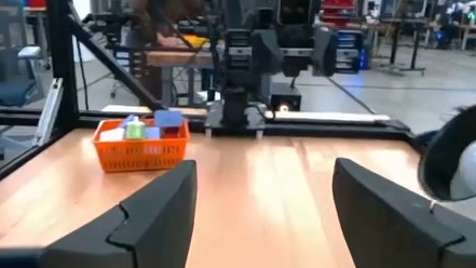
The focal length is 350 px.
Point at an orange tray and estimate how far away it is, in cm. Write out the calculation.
Location: (135, 155)
Edges: (95, 147), (187, 142)
Apparent size = √((187 - 95)² + (147 - 142)²) = 92 px
Actual size ≈ 13.9 cm
Distance = focal length × actual size / apparent size = 350 × 13.9 / 92 = 52.9 cm
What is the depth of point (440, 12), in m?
5.175
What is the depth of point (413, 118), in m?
3.615
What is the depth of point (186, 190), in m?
0.089
